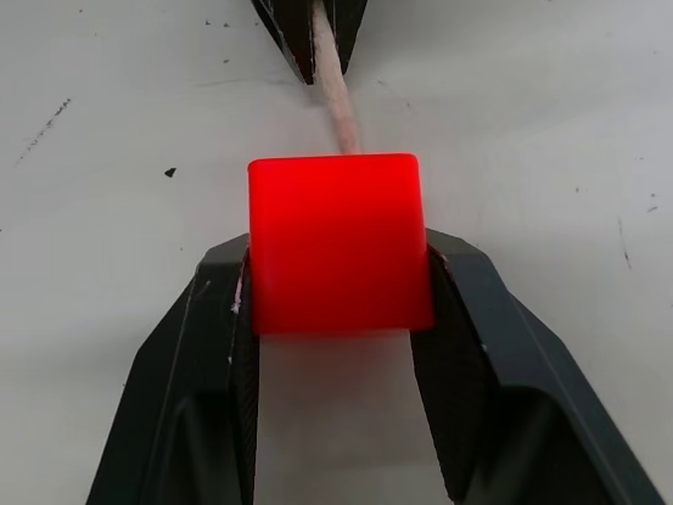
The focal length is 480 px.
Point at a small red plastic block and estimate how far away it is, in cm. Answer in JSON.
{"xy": [338, 240], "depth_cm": 7.8}
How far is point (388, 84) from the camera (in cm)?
11.4
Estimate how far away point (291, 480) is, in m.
0.09
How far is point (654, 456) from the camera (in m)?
0.09
